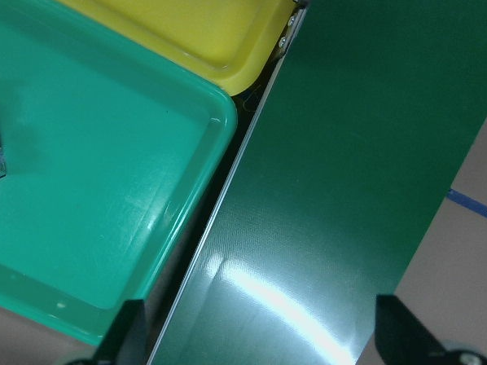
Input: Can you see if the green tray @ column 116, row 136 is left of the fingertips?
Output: Yes
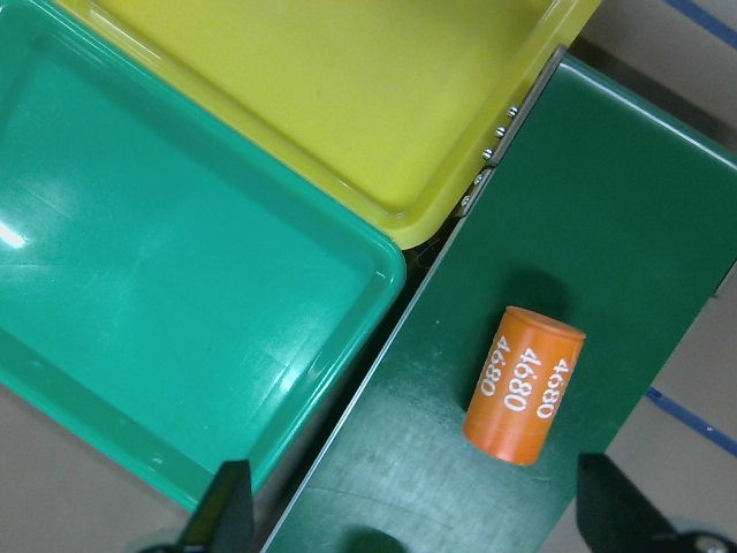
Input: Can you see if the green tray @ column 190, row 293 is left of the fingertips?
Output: Yes
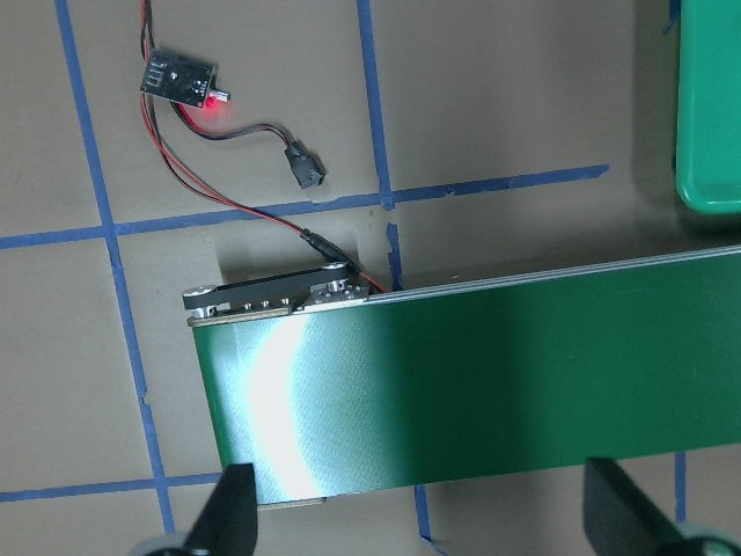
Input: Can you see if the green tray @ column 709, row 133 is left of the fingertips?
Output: No
